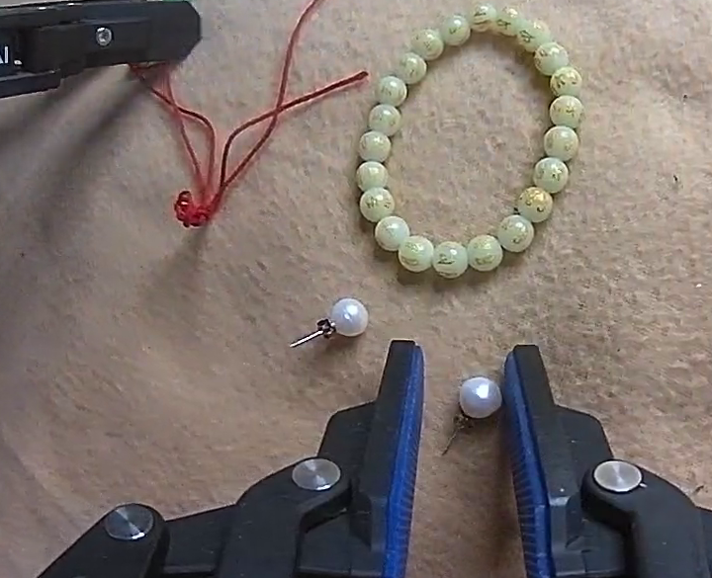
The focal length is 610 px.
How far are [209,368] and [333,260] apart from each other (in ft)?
0.15

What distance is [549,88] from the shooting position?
5.15 inches

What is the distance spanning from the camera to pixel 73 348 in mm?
179

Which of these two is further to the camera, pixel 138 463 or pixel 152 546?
pixel 138 463

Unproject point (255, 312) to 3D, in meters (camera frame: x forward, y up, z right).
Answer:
(0.153, -0.006, -0.025)

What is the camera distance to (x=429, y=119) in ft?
0.47

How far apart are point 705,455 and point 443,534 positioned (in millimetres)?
58

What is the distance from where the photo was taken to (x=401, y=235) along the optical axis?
0.14m

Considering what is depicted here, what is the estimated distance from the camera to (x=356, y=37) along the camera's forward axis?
155mm

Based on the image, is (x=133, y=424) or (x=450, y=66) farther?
(x=133, y=424)

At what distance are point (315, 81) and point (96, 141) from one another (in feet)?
0.28

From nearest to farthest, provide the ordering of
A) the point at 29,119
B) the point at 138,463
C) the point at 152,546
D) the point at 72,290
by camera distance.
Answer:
1. the point at 152,546
2. the point at 138,463
3. the point at 72,290
4. the point at 29,119

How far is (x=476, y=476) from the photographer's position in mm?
126

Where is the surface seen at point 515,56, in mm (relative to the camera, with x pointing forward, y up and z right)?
(136, 56, 38)

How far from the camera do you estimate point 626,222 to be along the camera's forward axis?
0.12 meters

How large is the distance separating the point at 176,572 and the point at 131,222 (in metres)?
0.12

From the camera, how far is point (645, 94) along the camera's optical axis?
122 millimetres

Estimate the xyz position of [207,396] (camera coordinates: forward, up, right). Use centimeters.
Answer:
(15.5, -2.9, -3.9)

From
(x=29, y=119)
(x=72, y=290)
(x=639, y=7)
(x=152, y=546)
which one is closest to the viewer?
(x=152, y=546)

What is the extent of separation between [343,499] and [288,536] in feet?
0.04

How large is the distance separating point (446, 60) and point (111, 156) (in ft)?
0.37

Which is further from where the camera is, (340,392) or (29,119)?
(29,119)

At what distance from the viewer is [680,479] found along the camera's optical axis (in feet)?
0.35
